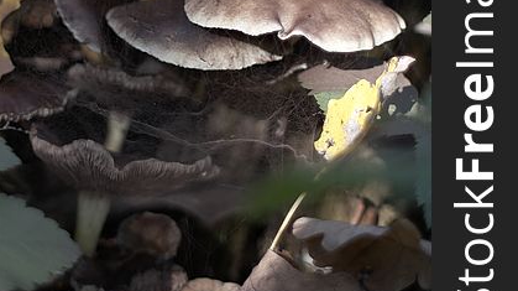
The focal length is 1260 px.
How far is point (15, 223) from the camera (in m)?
0.331
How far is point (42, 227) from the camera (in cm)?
33.3
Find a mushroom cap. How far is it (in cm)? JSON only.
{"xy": [296, 10], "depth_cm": 35.0}
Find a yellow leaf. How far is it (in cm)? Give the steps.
Pixel: (356, 110)
Edge pixels: (322, 154), (404, 56)
Span in the image = √((404 - 322)² + (154 - 56)²) = 128 px
Real span ≈ 3.5 cm
Depth = focal length × real span / span in the image = 1260 × 3.5 / 128 = 34.5 cm
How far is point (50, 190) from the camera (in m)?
0.362
